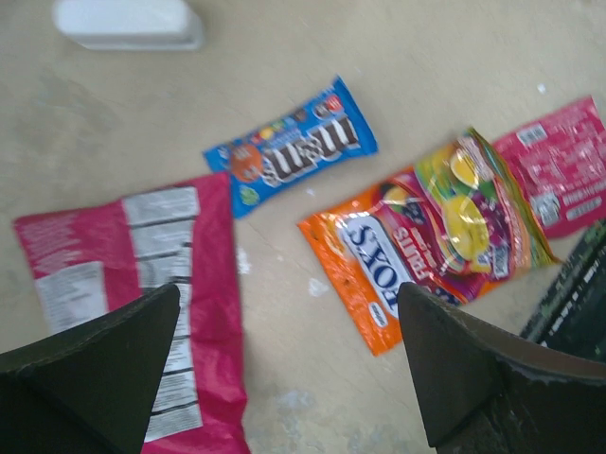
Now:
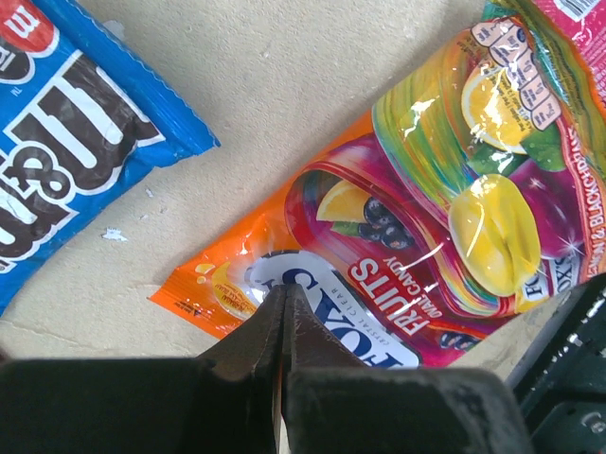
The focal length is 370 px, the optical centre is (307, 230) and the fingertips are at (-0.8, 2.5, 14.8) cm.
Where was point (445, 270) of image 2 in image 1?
[438, 238]
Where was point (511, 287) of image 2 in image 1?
[471, 255]
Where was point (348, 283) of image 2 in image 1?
[391, 239]
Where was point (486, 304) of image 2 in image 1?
[457, 261]
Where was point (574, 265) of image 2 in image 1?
[505, 253]
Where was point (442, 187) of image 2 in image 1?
[440, 196]
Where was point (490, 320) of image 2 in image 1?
[460, 276]
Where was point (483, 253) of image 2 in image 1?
[457, 232]
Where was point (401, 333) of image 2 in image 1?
[414, 276]
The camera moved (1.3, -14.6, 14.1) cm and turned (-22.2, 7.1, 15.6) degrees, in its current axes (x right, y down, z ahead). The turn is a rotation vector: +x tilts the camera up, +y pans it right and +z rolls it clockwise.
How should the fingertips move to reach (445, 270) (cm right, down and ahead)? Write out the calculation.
In image 1: (438, 238)
Lens distortion: small
Without the rotation = (438, 238) rotated by (22.2, -7.1, -15.6) degrees = (374, 60)
Shift in y = 60 - 270 = -210 px
Pixels from centre = 60 - 230 = -170 px
Depth = (focal length * move down - pixels from centre * move ahead) / shift = (370 * (-14.6) - (-170) * 14.1) / (-210) = (-5402 - (-2397)) / (-210) = -3005 / (-210) = 14.3 cm
Right of the camera = (x - centre x) * depth / focal length = (445 - 307) * 14.3 / 370 = 5.3 cm
Down from the camera = (y - centre y) * depth / focal length = (270 - 230) * 14.3 / 370 = 1.5 cm
From the fingertips = (right, down, depth) - fingertips = (5.3, 1.5, 14.3) - (-0.8, 2.5, 14.8) = (6.1, -1.0, -0.5) cm
Is that point where the fingertips would close? no
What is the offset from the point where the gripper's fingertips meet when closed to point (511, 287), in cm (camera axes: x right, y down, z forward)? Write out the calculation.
In image 1: (471, 255)
Lens distortion: small
Without the rotation = (471, 255) rotated by (22.2, -7.1, -15.6) degrees = (409, 70)
Shift in y = 70 - 287 = -217 px
Pixels from centre = 70 - 230 = -160 px
Depth = (focal length * move down - pixels from centre * move ahead) / shift = (370 * (-14.6) - (-160) * 14.1) / (-217) = (-5402 - (-2256)) / (-217) = -3146 / (-217) = 14.5 cm
Right of the camera = (x - centre x) * depth / focal length = (511 - 307) * 14.5 / 370 = 8.0 cm
Down from the camera = (y - centre y) * depth / focal length = (287 - 230) * 14.5 / 370 = 2.2 cm
From the fingertips = (right, down, depth) - fingertips = (8.0, 2.2, 14.5) - (-0.8, 2.5, 14.8) = (8.8, -0.3, -0.3) cm
Is that point where the fingertips would close? no
